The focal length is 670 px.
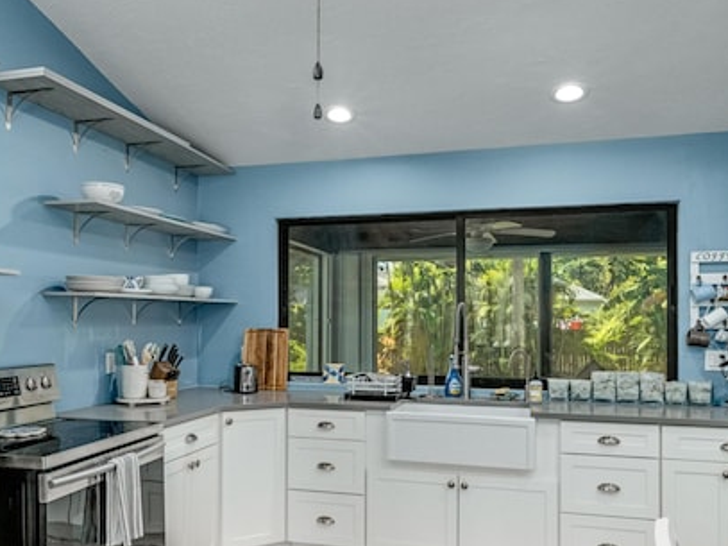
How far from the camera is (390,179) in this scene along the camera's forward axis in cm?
422

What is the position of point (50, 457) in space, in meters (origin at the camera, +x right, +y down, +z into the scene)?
(-1.00, 0.59, 2.05)

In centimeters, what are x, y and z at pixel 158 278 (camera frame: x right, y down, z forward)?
(-107, 3, 344)

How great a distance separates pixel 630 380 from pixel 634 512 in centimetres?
75

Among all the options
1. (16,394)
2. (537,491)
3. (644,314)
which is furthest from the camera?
(644,314)

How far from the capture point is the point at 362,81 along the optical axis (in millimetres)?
3447

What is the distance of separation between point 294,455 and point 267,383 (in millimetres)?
672

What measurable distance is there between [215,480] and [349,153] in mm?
2111

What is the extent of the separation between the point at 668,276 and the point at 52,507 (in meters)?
3.33

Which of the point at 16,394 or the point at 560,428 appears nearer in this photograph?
the point at 16,394

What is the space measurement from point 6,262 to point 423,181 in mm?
2406

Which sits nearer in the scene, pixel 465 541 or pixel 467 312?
pixel 465 541

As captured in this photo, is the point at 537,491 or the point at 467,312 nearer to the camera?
the point at 537,491

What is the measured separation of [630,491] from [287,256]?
243 cm

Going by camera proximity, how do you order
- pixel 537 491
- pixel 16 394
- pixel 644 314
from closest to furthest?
pixel 16 394 → pixel 537 491 → pixel 644 314

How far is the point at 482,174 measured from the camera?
4.09 m

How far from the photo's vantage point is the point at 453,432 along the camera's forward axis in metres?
3.30

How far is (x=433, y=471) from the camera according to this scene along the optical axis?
340cm

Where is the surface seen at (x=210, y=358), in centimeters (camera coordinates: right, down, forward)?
(-102, 57, 435)

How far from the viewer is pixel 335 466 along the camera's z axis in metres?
3.53

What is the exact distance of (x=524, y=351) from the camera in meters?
4.04

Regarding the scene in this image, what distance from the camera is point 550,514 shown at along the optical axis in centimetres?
327

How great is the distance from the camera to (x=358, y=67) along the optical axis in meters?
3.33
